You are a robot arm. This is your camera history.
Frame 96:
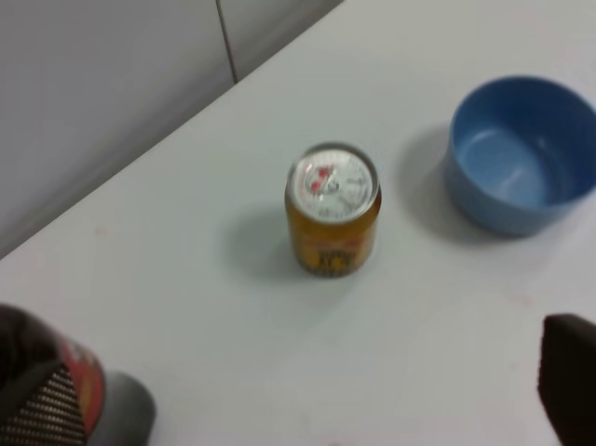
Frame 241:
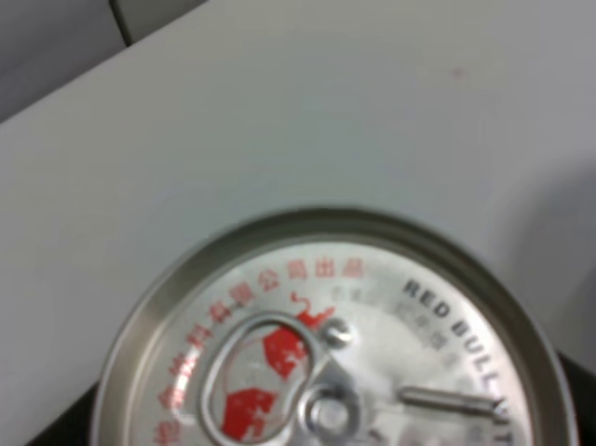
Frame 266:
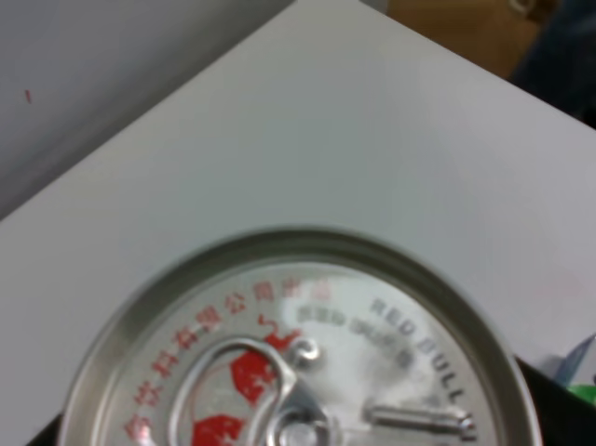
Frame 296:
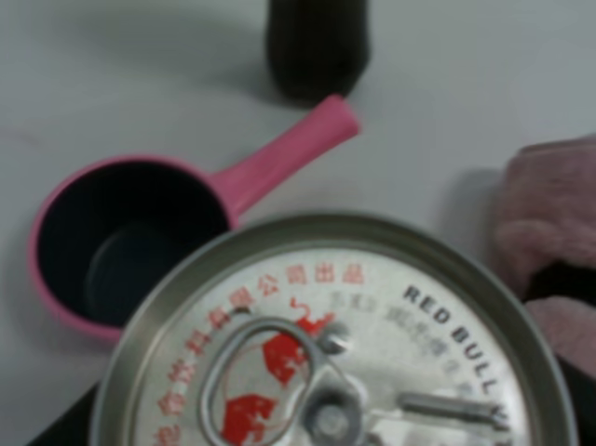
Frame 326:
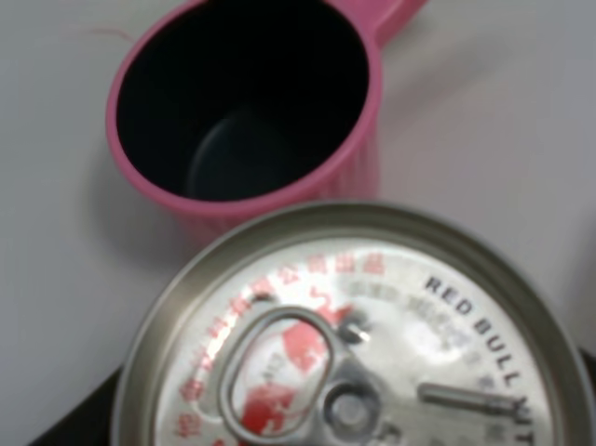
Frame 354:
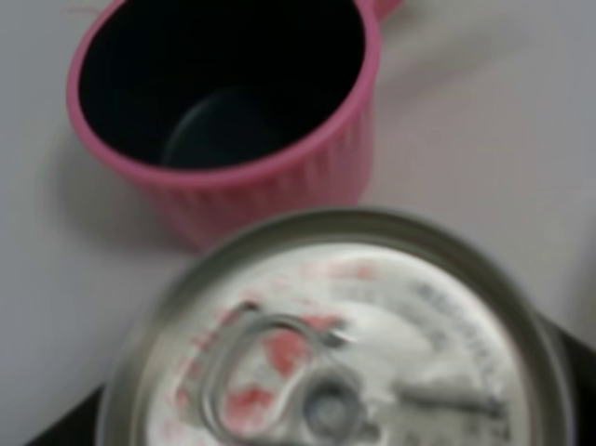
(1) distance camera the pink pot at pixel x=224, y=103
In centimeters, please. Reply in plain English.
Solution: Somewhere near 23.4 centimeters.
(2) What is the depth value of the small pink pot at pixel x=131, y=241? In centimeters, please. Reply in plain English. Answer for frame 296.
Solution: Maybe 30.3 centimeters.
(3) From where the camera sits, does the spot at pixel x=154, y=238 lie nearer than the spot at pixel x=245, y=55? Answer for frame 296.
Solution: Yes
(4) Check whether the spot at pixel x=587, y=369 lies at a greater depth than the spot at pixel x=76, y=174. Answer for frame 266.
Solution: No
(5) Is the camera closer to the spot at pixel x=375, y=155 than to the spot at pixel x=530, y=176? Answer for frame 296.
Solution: No
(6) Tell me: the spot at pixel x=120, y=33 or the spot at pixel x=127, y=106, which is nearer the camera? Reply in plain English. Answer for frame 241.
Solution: The closer one is the spot at pixel x=127, y=106.
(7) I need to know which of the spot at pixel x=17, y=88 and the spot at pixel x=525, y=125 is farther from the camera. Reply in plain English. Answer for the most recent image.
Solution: The spot at pixel x=17, y=88 is more distant.
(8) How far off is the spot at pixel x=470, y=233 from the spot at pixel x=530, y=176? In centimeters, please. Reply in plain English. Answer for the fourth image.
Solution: It's about 5.2 centimeters.
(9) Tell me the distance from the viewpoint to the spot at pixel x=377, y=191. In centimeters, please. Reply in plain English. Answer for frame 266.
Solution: The depth is 44.6 centimeters.
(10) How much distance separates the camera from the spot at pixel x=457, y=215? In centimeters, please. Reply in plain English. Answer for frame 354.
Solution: 20.7 centimeters or so.
